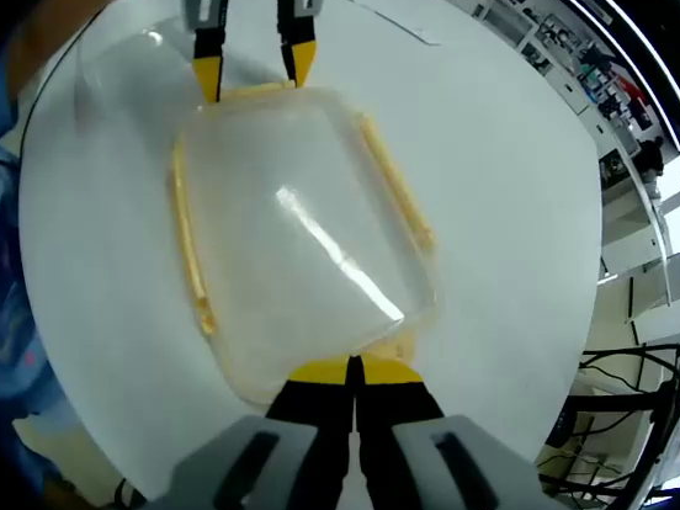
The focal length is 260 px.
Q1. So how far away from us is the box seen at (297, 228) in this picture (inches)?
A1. 6 inches

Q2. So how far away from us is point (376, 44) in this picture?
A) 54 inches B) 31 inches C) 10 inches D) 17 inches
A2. C

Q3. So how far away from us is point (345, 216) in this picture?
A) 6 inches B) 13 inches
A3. A

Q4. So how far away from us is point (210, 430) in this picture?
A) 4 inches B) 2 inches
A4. A

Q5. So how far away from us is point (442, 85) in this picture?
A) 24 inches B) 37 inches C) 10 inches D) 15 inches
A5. C

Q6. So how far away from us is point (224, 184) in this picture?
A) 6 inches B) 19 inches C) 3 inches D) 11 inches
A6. A

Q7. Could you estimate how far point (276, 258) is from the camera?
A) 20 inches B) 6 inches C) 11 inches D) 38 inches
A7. B

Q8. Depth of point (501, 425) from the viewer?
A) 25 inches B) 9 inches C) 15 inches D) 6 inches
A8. D

